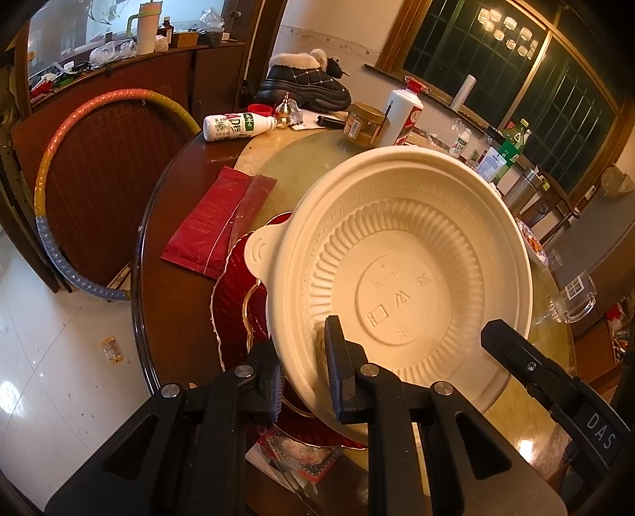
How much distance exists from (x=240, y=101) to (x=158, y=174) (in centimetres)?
76.8

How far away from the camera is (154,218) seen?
0.883 ft

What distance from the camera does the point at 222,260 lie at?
0.820ft

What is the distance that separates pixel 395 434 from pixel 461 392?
0.10m

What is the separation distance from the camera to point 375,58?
1151 millimetres

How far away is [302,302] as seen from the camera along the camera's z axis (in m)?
0.09

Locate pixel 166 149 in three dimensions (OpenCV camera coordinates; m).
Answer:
(-0.658, -0.523, 0.940)

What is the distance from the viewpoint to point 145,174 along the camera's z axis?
890 mm

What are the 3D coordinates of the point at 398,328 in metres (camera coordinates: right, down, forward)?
(0.054, 0.040, 0.132)

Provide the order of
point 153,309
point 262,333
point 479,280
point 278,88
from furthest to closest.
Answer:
point 278,88 > point 153,309 > point 262,333 > point 479,280

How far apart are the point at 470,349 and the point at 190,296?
0.808 ft

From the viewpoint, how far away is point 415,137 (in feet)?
2.38

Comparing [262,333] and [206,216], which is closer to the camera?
[262,333]

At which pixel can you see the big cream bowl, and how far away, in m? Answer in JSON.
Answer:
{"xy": [405, 278], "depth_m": 0.138}

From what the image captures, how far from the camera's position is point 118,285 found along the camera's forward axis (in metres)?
0.89

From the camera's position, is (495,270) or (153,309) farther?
(153,309)

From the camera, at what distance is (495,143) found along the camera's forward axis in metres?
0.48

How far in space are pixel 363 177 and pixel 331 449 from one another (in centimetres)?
19.4
